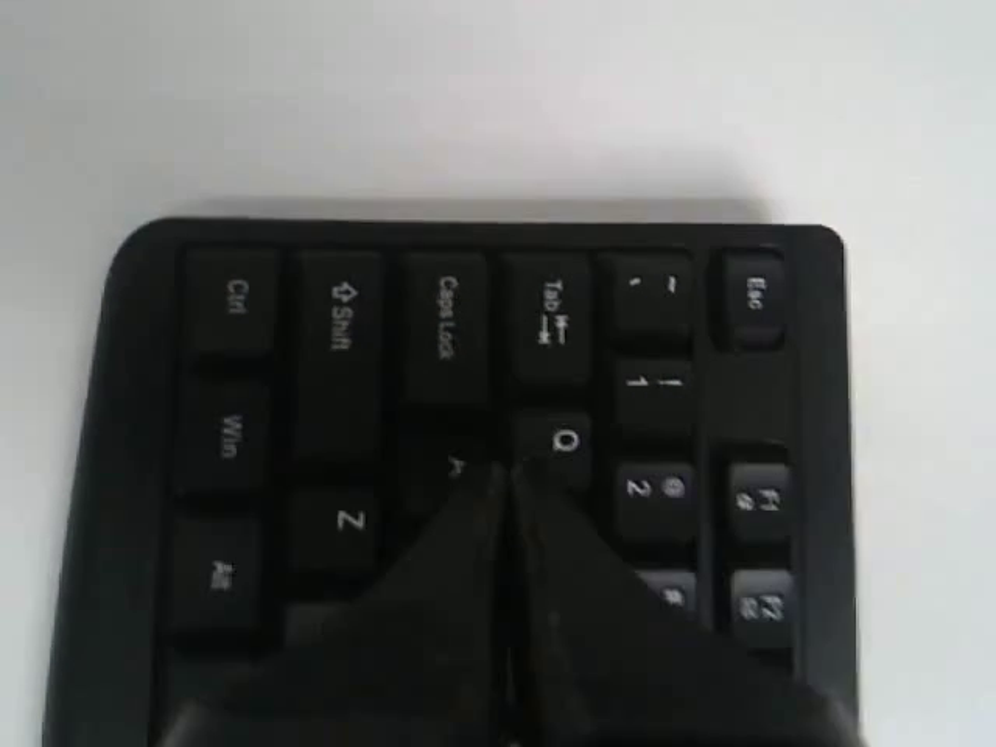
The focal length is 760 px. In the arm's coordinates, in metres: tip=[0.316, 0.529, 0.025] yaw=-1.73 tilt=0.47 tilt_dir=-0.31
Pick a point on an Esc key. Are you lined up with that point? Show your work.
Esc key: pixel (754, 293)
Going straight down, the gripper lands at: (487, 527)
Offset right in the picture ≈ 0.047 m
Offset up in the picture ≈ 0.046 m
Picture right, in the arm's axes = (cos(yaw), sin(yaw)) = (cos(-1.73), sin(-1.73)) = (-0.159, -0.987)
Picture up, in the arm's axes = (-sin(yaw), cos(yaw)) = (0.987, -0.159)
Move = offset right × picture right + offset up × picture up = 0.047 × (-0.159, -0.987) + 0.046 × (0.987, -0.159) = (0.038, -0.054) m
New position = tip + move = (0.316, 0.529) + (0.038, -0.054) = (0.354, 0.475) m
Length of the move = √(0.038² + (-0.054)²) = 0.066 m
Lined up (within 0.02 m)? 0.066 ≥ 0.02, so no
